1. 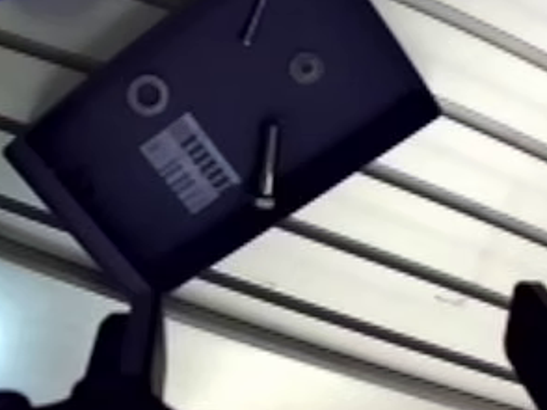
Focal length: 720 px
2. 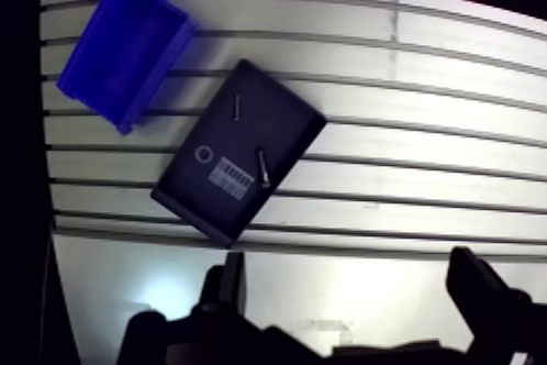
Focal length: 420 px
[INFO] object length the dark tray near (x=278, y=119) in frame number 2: 0.21 m
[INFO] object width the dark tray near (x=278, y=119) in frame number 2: 0.13 m
